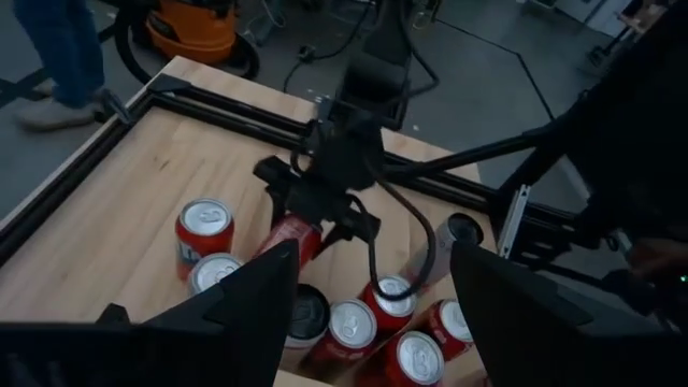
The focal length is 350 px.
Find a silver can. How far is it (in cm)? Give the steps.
Location: (220, 263)
Edge pixels: (188, 283), (232, 257)
Size in pixels = sqrt((232 - 188)^2 + (283 - 257)^2) = 51 px
True size: about 5.0 cm
Distance = focal length * true size / size in pixels = 350 * 5.0 / 51 = 34.3 cm
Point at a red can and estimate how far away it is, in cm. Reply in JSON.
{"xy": [392, 313], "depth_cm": 39.1}
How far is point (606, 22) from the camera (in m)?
5.117
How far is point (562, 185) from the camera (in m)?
2.641
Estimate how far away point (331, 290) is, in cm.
52.0
